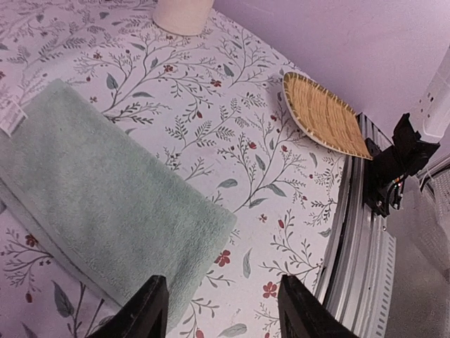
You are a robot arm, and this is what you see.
> Would the green towel at 117,218 be cut away before the middle if you cropped the photo bit by bit from its left side?
a) no
b) yes
b
> Tapping the woven bamboo tray at 320,114 on its left edge sends it which way, away from the centre or toward the centre of the image?
a) toward the centre
b) away from the centre
b
